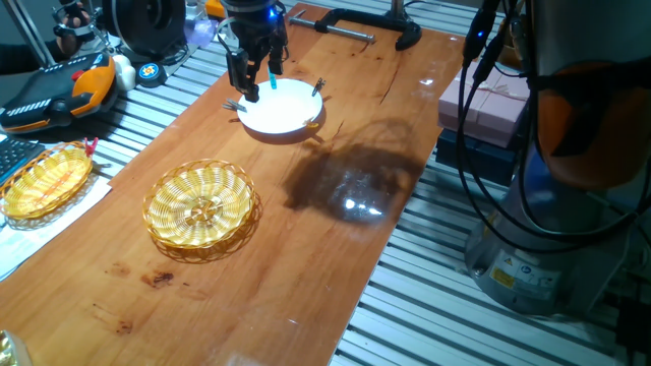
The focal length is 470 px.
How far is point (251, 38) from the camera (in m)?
0.718
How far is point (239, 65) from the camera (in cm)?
72.0
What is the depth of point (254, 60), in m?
0.752
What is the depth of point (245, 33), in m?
0.713
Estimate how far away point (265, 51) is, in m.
0.776
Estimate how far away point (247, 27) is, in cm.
70.5
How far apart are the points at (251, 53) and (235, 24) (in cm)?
5.0
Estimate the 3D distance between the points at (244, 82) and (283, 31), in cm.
13.0
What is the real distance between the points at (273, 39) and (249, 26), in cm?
7.0
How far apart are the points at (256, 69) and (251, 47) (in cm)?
3.8
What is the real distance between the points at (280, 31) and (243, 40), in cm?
10.2
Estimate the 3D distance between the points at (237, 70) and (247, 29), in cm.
6.3
